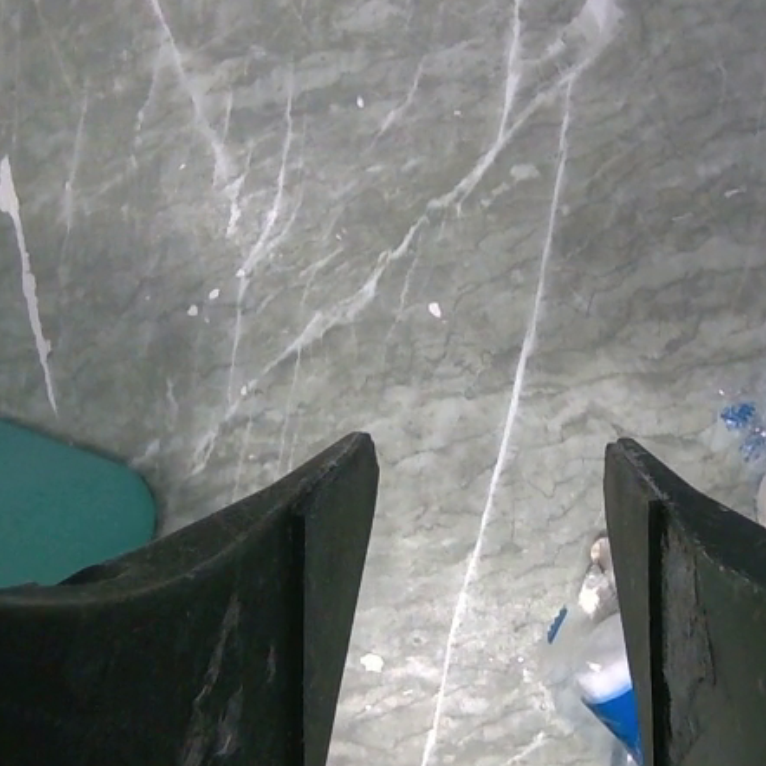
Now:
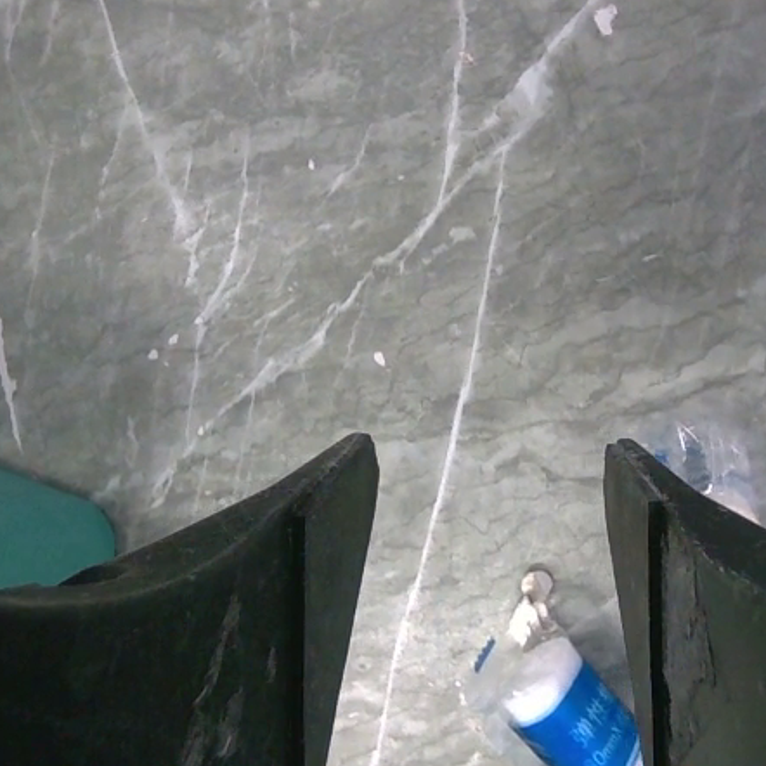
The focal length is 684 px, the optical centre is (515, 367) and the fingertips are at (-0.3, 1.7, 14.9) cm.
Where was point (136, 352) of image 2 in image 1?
[174, 308]
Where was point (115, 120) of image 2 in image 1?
[150, 61]
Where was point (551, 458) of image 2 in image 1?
[623, 414]
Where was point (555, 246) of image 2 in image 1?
[627, 183]
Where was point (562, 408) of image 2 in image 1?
[635, 359]
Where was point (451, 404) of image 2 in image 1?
[513, 357]
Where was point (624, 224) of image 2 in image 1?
[703, 157]
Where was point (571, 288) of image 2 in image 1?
[644, 228]
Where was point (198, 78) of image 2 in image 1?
[238, 13]
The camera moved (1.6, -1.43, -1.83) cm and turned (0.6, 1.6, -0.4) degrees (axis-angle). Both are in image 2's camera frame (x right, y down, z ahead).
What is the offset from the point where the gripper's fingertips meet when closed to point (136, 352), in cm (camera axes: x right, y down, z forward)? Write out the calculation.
In image 1: (174, 308)
Lens distortion: small
Corrected for the turn = (174, 308) rotated by (-0.6, -1.6, 0.4) degrees = (151, 312)
Parallax in y = 312 - 352 = -40 px
Pixels from centre = 312 - 367 = -55 px
Depth = (focal length * move down - pixels from centre * move ahead) / parallax = (684 * (-1.43) - (-55) * (-1.83)) / (-40) = (-978.12 - 100.65) / (-40) = -1078.77 / (-40) = 27.0 cm
Right of the camera = (x - centre x) * depth / focal length = (136 - 515) * 27.0 / 684 = -15.0 cm
Down from the camera = (y - centre y) * depth / focal length = (352 - 367) * 27.0 / 684 = -0.6 cm
From the fingertips = (right, down, depth) - fingertips = (-15.0, -0.6, 27.0) - (-0.3, 1.7, 14.9) = (-14.7, -2.3, 12.1) cm
Would closing now pinch that exact spot? no
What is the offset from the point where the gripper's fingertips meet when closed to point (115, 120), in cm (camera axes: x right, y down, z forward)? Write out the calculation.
In image 1: (150, 61)
Lens distortion: small
Corrected for the turn = (150, 61) rotated by (-0.6, -1.6, 0.4) degrees = (129, 62)
Parallax in y = 62 - 120 = -58 px
Pixels from centre = 62 - 367 = -305 px
Depth = (focal length * move down - pixels from centre * move ahead) / parallax = (684 * (-1.43) - (-305) * (-1.83)) / (-58) = (-978.12 - 558.15) / (-58) = -1536.27 / (-58) = 26.5 cm
Right of the camera: about -15.7 cm
Down from the camera: about -9.7 cm
From the fingertips = (right, down, depth) - fingertips = (-15.7, -9.7, 26.5) - (-0.3, 1.7, 14.9) = (-15.4, -11.4, 11.6) cm
Would closing now pinch that exact spot? no
